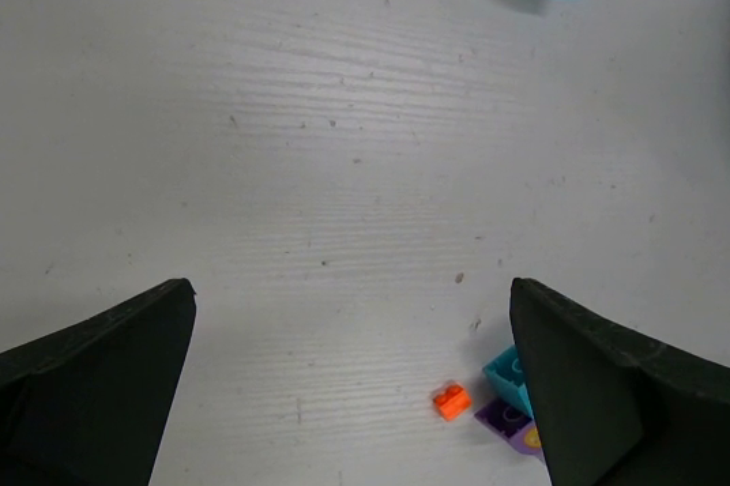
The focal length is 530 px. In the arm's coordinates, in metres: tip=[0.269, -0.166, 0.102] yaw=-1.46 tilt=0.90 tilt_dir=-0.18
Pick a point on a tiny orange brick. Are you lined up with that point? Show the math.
Tiny orange brick: at (454, 400)
Where the gripper would land if lowered vertically: (284, 261)
Gap right in the picture ≈ 0.083 m
Gap up in the picture ≈ -0.073 m
Picture right, in the arm's axes = (cos(yaw), sin(yaw)) = (cos(-1.46), sin(-1.46)) = (0.111, -0.994)
Picture up, in the arm's axes = (-sin(yaw), cos(yaw)) = (0.994, 0.111)
Move = gap right × picture right + gap up × picture up = 0.083 × (0.111, -0.994) + (-0.073) × (0.994, 0.111) = (-0.063, -0.091) m
Target = tip + move = (0.269, -0.166) + (-0.063, -0.091) = (0.206, -0.257) m
Length of the move = √((-0.063)² + (-0.091)²) = 0.111 m
Lined up (within 0.02 m)? 0.111 ≥ 0.02, so no
